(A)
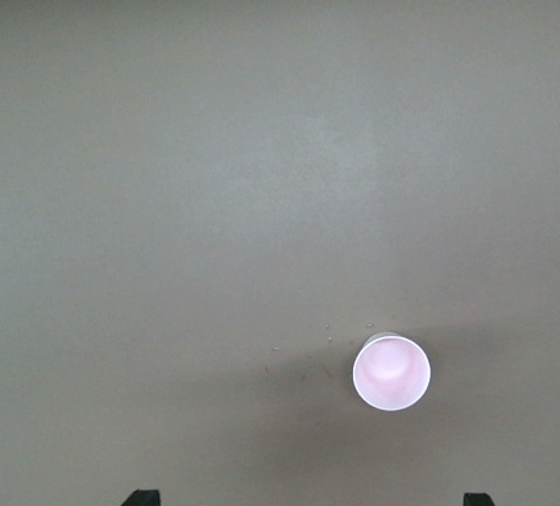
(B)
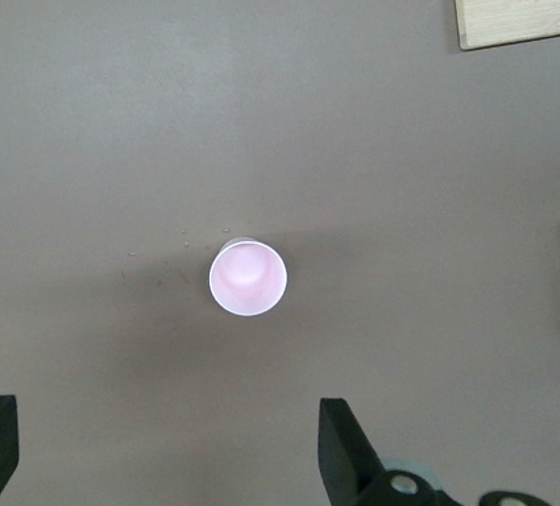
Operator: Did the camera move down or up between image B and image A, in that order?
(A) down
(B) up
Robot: (B) up
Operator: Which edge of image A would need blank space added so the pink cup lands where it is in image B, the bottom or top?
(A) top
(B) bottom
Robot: (B) bottom
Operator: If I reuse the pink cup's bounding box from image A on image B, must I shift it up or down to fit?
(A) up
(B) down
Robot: (A) up
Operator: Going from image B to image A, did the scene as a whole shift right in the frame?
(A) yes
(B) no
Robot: (A) yes
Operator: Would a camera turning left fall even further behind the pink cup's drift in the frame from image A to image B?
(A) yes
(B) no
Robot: (B) no
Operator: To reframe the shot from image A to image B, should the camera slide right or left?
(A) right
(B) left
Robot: (A) right
